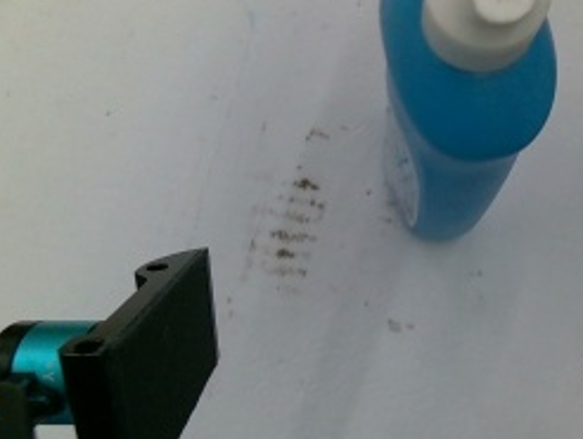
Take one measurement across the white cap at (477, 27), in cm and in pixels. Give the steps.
Actual size ≈ 3.0 cm
Edge pixels: (423, 27), (539, 27)
Size in pixels = 539 − 423 = 116 px
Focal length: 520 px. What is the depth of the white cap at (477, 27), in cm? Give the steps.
Depth = focal length × actual size ÷ size in pixels = 520 × 3.0 ÷ 116 = 13.4 cm
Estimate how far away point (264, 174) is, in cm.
32.7
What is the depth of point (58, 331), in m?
0.080
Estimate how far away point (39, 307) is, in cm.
32.6
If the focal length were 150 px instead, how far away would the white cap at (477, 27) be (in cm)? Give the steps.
Depth = focal length × actual size ÷ size in pixels = 150 × 3.0 ÷ 116 = 3.9 cm
